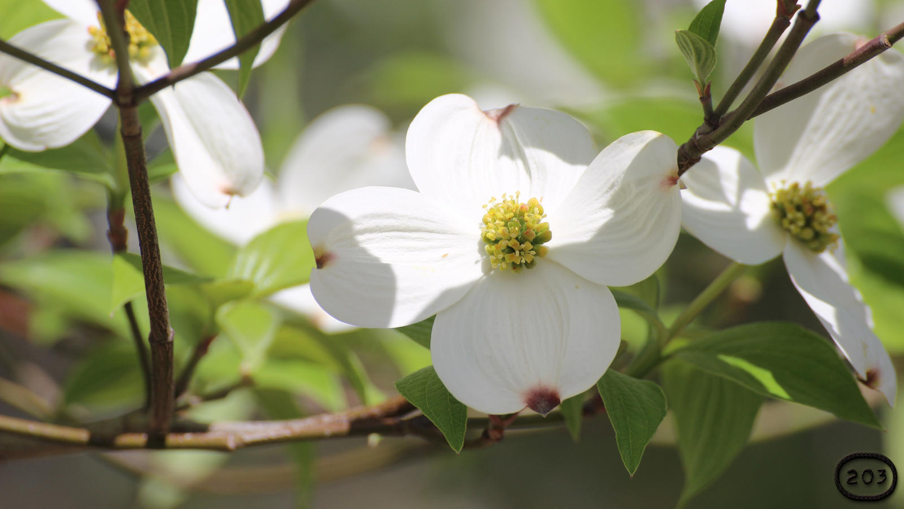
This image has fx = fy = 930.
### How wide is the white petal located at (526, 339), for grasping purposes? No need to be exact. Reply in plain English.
Something like 4 centimetres.

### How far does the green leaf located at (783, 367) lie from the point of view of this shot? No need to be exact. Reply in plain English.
Around 21 centimetres.

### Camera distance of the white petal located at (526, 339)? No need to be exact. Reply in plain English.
Close to 19 centimetres.

